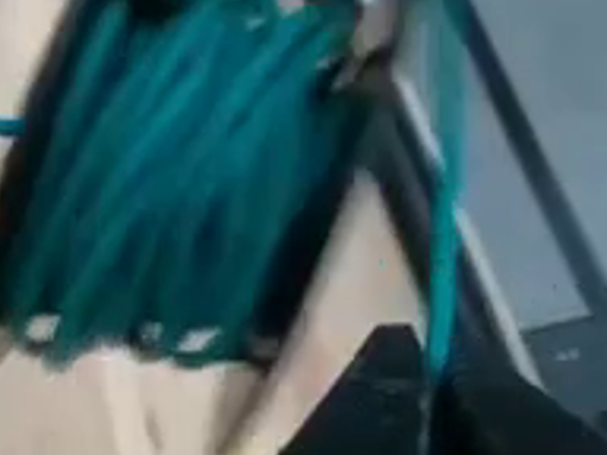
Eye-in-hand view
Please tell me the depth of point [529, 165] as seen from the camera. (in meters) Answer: 1.734 m from the camera.
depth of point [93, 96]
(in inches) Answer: 4.4 in from the camera.
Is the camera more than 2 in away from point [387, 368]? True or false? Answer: True
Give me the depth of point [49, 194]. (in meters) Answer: Somewhere near 0.112 m.
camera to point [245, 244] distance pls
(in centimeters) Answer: The depth is 11.6 cm.
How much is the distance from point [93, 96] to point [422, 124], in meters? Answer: About 0.369 m apart.
